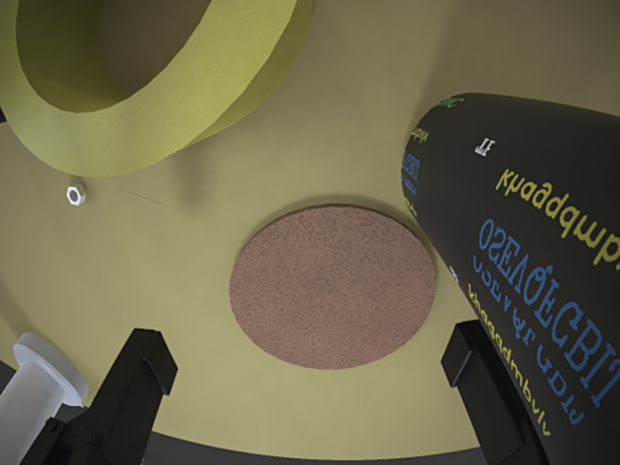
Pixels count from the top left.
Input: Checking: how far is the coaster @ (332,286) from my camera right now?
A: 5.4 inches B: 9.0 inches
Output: A
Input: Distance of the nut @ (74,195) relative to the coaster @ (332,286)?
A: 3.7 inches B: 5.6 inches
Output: B
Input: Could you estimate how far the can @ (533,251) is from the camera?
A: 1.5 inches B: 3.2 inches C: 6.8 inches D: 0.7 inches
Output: A
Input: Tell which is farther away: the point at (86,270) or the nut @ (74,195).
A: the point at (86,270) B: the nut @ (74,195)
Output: A
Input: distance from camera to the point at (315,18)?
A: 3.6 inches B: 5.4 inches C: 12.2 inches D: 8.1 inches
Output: A
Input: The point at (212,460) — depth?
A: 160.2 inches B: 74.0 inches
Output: B
